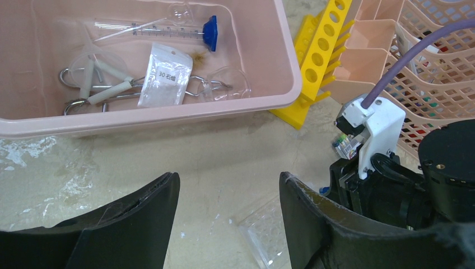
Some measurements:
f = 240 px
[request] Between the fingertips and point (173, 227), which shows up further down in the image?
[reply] Point (173, 227)
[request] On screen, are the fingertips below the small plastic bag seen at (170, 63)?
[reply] Yes
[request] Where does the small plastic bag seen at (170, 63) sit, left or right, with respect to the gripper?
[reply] Left
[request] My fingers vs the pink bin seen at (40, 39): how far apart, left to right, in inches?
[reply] Left 9.1 inches
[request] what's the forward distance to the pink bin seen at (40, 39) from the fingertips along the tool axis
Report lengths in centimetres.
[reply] 19.6 centimetres
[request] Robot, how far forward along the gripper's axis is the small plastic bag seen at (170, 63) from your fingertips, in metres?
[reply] 0.219 metres
